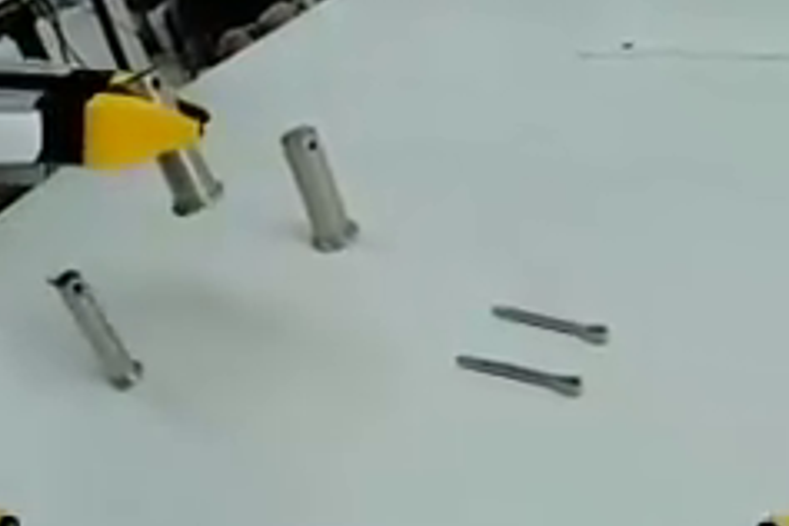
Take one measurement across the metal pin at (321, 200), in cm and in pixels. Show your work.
Real size ≈ 6.8 cm
Edge pixels: (291, 129), (340, 246)
Size in the image = √((340 − 291)² + (246 − 129)²) = 127 px
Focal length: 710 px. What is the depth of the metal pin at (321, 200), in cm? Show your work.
Distance = focal length × real size ÷ size in the image = 710 × 6.8 ÷ 127 = 38.0 cm
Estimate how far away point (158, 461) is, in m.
0.272
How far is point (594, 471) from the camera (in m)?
0.209
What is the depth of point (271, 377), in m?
0.299
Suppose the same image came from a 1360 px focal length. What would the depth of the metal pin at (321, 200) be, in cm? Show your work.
Distance = focal length × real size ÷ size in the image = 1360 × 6.8 ÷ 127 = 72.8 cm
